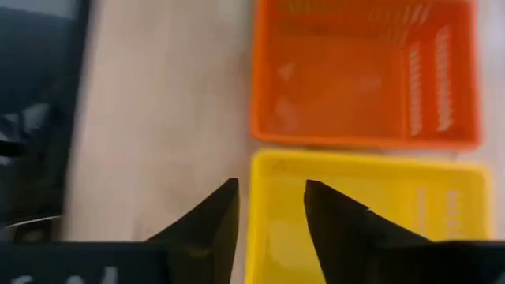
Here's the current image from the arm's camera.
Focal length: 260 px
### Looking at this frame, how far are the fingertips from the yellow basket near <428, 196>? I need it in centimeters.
The straight-line distance between the gripper tips and the yellow basket near <428, 196> is 16.2 centimeters.

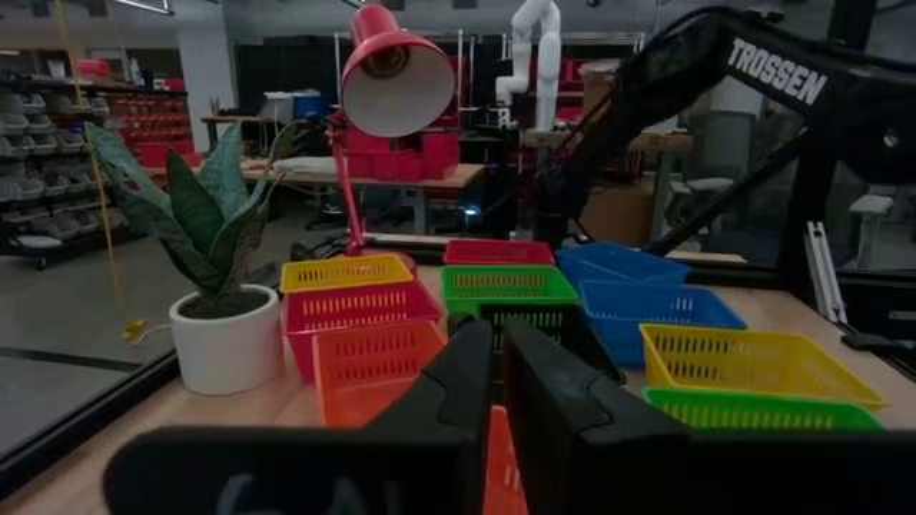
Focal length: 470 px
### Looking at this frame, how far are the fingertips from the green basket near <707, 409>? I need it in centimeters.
The straight-line distance between the gripper tips and the green basket near <707, 409> is 30.5 centimeters.

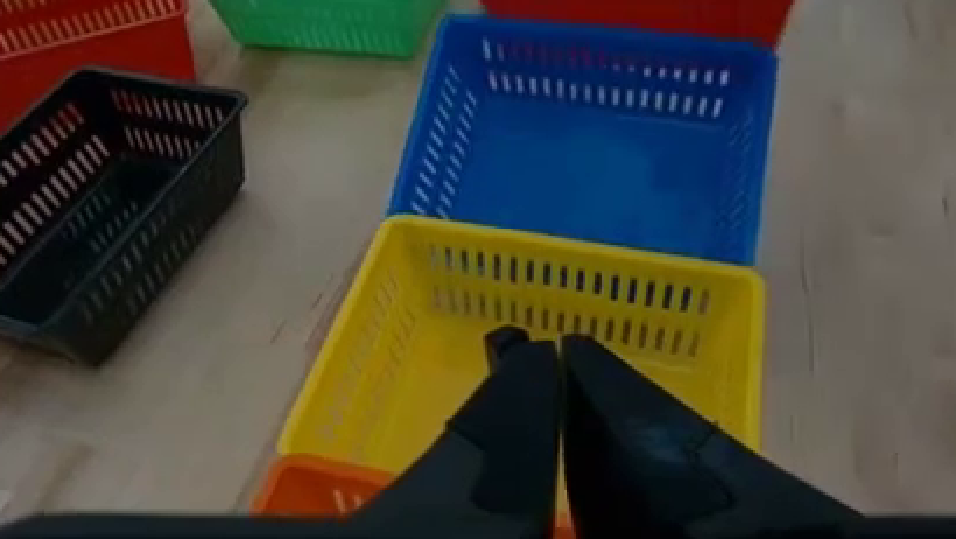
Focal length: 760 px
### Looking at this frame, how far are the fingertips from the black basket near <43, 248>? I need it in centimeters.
The straight-line distance between the gripper tips and the black basket near <43, 248> is 38.6 centimeters.

